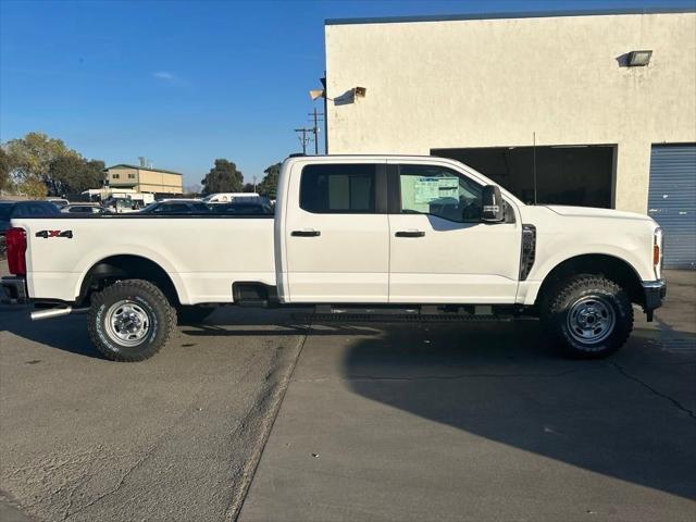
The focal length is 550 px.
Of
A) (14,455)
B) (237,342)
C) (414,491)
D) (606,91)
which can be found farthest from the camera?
(606,91)

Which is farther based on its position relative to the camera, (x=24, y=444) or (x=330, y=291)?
(x=330, y=291)

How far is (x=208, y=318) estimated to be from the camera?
27.3 feet

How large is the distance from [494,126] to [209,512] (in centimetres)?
1125

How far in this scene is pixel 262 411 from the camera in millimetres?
4684

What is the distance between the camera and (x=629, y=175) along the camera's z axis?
1259cm

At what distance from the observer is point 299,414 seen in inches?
181

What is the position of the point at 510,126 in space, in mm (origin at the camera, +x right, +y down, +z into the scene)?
(3721, -3074, 12586)

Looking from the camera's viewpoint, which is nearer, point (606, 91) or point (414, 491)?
point (414, 491)

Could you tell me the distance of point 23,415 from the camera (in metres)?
4.75

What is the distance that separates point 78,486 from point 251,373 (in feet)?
7.69

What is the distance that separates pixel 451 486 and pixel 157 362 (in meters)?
3.95

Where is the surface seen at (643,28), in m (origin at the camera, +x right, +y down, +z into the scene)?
(6.49, -5.10, 12.09)

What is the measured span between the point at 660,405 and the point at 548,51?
969 centimetres

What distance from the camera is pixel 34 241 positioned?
5.98 meters

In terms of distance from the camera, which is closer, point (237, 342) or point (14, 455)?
point (14, 455)

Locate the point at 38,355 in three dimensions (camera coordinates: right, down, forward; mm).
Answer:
(-3734, 1135, 6637)

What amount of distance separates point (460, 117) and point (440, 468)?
1027 centimetres

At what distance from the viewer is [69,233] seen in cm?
597

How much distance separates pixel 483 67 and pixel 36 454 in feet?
37.7

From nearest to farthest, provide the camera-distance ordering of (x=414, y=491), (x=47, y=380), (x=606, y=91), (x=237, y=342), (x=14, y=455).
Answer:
1. (x=414, y=491)
2. (x=14, y=455)
3. (x=47, y=380)
4. (x=237, y=342)
5. (x=606, y=91)

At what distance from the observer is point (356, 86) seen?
12.5 meters

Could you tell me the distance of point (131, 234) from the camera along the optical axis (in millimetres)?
5980
